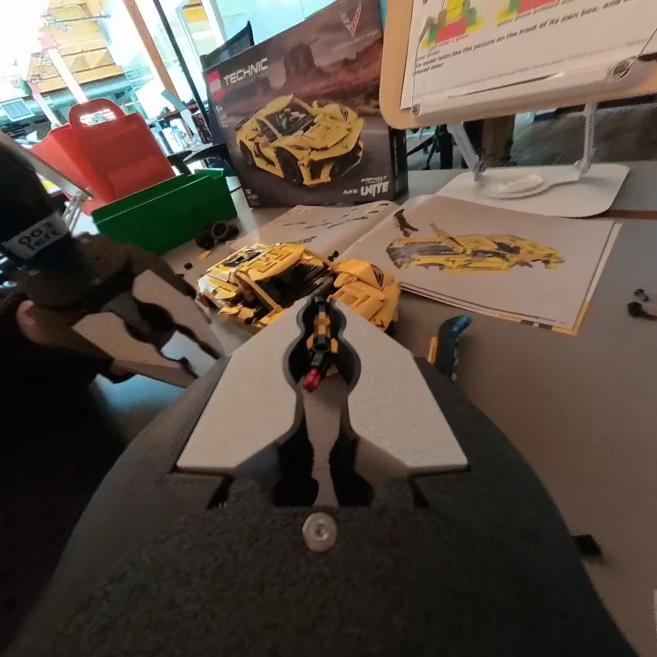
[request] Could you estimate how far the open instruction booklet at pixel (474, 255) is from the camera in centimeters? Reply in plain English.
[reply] The open instruction booklet at pixel (474, 255) appears at a camera distance of 33.4 cm.
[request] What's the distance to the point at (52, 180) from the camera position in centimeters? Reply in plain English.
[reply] In camera coordinates, the point at (52, 180) has a depth of 99.8 cm.
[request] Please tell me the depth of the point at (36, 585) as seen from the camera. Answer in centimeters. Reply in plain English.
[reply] The distance from the camera to the point at (36, 585) comes out to 16.7 cm.
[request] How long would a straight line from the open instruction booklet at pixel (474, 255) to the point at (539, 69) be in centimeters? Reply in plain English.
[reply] As the crow flies, the open instruction booklet at pixel (474, 255) to the point at (539, 69) is 18.0 cm.
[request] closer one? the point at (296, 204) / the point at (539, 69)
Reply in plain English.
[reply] The nearer to the camera, of the point at (296, 204) and the point at (539, 69), is the point at (539, 69).
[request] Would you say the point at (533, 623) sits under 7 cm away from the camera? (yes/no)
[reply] yes
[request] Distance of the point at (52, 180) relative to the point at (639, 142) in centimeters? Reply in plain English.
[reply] The point at (639, 142) and the point at (52, 180) are 331.2 cm apart.
